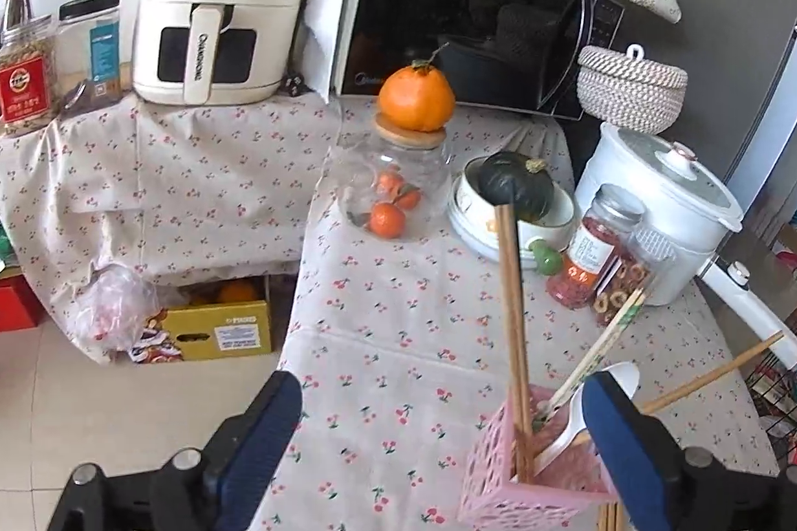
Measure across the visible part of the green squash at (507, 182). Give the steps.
True size ≈ 9.4 cm
Opposite edges: (479, 173), (553, 197)
Apparent size = √((553 − 479)² + (197 − 173)²) = 78 px
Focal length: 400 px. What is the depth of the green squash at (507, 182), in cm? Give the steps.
Depth = focal length × true size ÷ apparent size = 400 × 9.4 ÷ 78 = 48.2 cm
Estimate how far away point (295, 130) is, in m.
0.50
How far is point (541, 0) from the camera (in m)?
0.47
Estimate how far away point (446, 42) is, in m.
0.47
